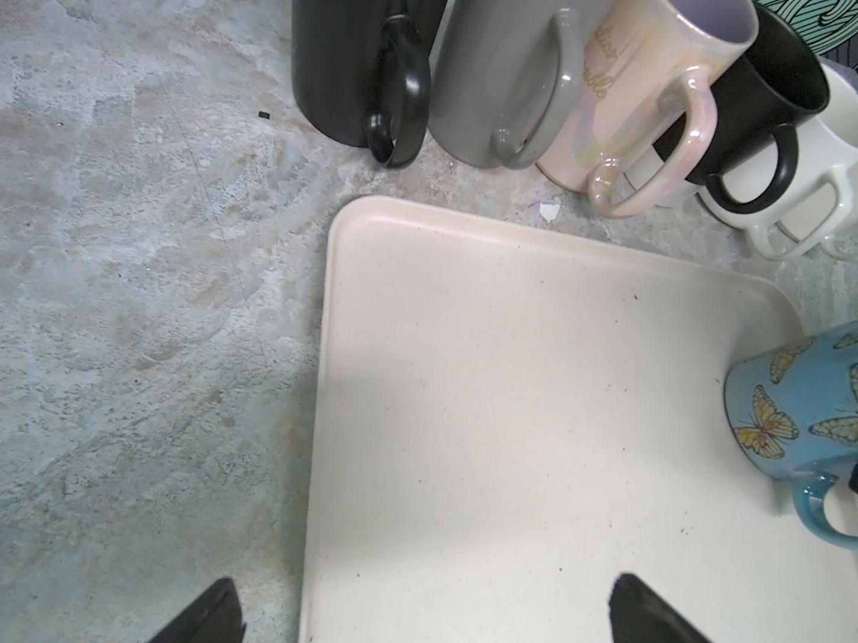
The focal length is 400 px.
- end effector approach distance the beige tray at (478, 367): 5.9 in.
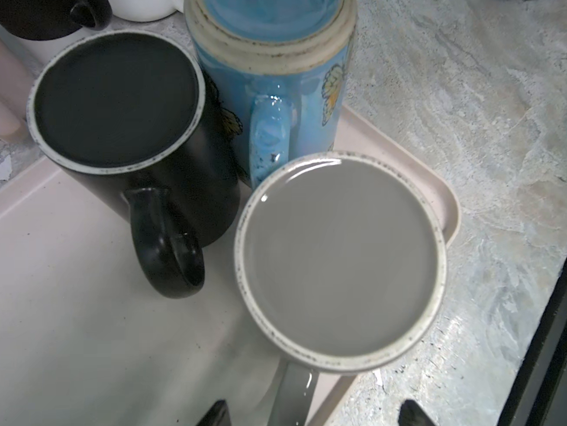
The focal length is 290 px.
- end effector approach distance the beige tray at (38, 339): 3.3 in.
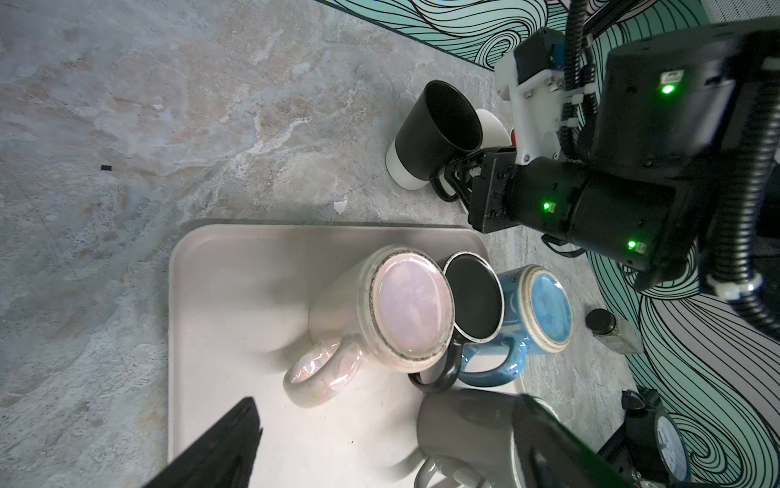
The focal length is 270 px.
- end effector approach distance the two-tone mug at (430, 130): 10.5 in.
